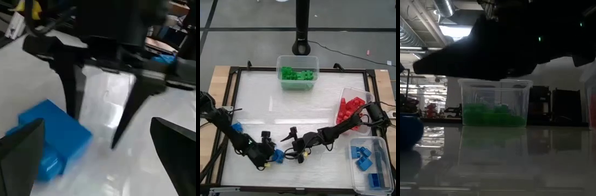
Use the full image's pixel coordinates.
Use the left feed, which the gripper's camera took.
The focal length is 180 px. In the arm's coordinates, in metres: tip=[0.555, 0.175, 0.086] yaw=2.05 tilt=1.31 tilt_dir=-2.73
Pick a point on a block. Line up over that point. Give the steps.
Block: pixel (52, 135)
Going straight down, the gripper lands at: (72, 190)
Error right in the picture: about -0.026 m
Error up in the picture: about 0.025 m
Picture right, in the arm's axes = (cos(yaw), sin(yaw)) = (cos(2.05), sin(2.05)) = (-0.461, 0.887)
Picture up, in the arm's axes = (-sin(yaw), cos(yaw)) = (-0.887, -0.461)
Move = error right * picture right + error up * picture up = -0.026 * (-0.461, 0.887) + 0.025 * (-0.887, -0.461) = (-0.010, -0.035) m
Goal = tip + move = (0.555, 0.175) + (-0.010, -0.035) = (0.545, 0.140) m
Distance to move = sqrt((-0.010)^2 + (-0.035)^2) = 0.036 m
Lined up to begin with (within 0.02 m)? 0.036 >= 0.02, so no
